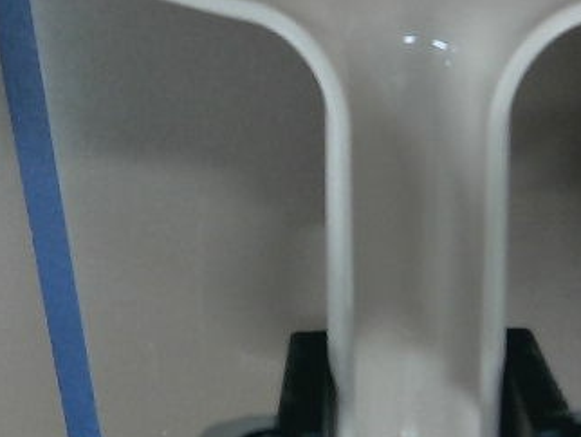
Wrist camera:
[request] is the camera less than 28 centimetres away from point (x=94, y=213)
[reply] yes
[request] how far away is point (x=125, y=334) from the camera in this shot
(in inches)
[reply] 9.4 inches
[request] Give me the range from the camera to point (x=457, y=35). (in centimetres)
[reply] 14.3 centimetres
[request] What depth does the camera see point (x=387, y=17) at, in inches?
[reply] 5.8 inches
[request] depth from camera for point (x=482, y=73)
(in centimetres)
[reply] 14.0 centimetres
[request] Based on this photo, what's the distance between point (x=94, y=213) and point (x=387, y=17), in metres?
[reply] 0.109 metres
